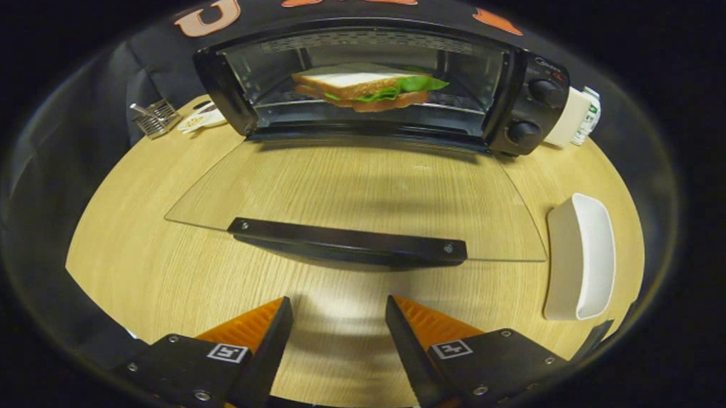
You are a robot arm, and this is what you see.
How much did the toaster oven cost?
I can't tell its price from the photo.
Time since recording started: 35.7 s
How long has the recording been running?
35.7 seconds
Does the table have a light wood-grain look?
Yes, it does.
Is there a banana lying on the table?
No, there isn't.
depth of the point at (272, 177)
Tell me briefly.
23.5 centimetres or so.
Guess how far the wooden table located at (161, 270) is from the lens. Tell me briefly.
17.4 centimetres, roughly.
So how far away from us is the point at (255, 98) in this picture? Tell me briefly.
Roughly 22.3 centimetres from the viewpoint.
